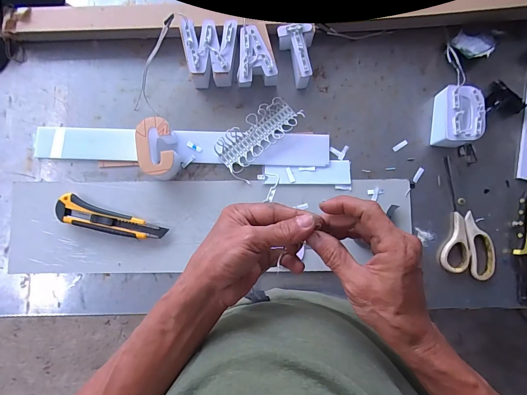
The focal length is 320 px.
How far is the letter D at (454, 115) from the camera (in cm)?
48.7
